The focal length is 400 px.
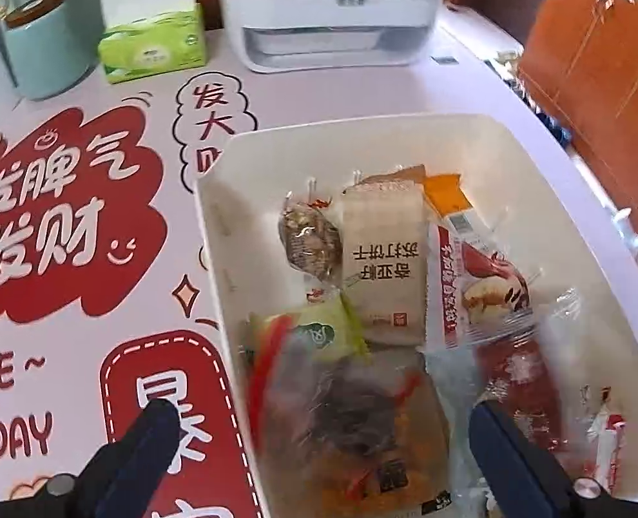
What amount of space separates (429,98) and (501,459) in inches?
17.63

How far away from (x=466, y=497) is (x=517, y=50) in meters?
2.842

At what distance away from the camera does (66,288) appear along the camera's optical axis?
28.2 cm

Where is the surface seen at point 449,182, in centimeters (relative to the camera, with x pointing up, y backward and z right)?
(7.1, -34.1, 11.7)

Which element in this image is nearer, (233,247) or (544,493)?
(544,493)

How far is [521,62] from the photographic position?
1.780 m

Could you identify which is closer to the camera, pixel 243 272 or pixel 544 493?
pixel 544 493

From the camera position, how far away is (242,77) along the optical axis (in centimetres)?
44.4

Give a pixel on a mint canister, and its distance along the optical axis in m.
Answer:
(46,48), 0.370 m

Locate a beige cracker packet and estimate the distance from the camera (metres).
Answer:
[384, 261], 0.269 metres

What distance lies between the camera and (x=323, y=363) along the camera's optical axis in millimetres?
221

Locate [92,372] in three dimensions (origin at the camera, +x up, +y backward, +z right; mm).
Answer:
(-80, -247, -166)

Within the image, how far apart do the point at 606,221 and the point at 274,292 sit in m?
0.381

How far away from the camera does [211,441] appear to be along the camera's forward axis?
23.2 centimetres

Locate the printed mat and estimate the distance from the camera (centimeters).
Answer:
(33, 248), 30.0 centimeters

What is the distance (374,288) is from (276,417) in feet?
0.354

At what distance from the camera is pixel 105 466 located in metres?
0.072

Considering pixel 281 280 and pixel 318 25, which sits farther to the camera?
pixel 318 25

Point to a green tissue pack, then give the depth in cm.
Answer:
[152,42], 40.5 cm

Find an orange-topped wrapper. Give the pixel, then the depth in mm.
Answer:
(445, 193), 330 mm

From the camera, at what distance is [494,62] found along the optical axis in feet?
6.479

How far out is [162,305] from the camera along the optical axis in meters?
0.281

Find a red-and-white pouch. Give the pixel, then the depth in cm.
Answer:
(484, 287), 22.5 cm
